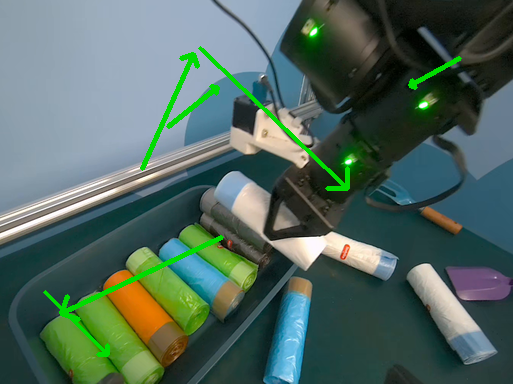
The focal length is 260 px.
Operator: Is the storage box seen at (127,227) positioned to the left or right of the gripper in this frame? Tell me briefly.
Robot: Left for the storage box seen at (127,227).
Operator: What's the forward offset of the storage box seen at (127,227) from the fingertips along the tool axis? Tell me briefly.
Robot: 29.7 centimeters or so.
